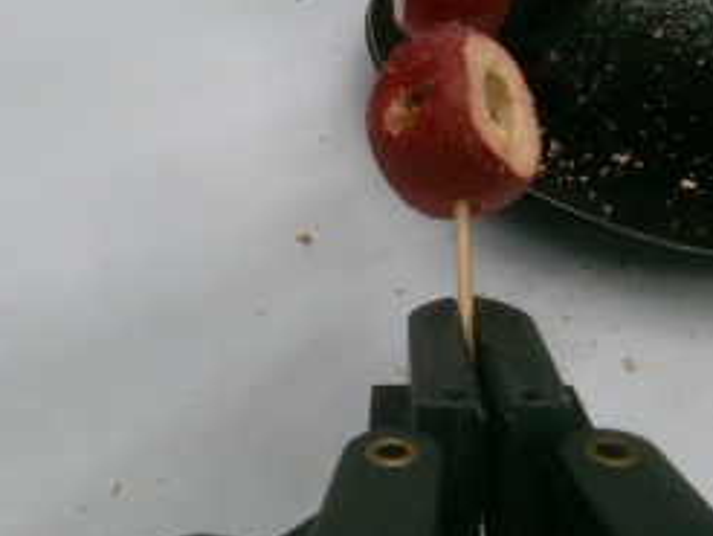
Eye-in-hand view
**Is the red cored fruit near (453, 128) small enough across to fit a 0.01 meters opening? True or false?**
false

**Could you estimate how far the red cored fruit near (453, 128) is from the camera? Answer in a sentence.**
The camera depth at the red cored fruit near (453, 128) is 0.086 meters.

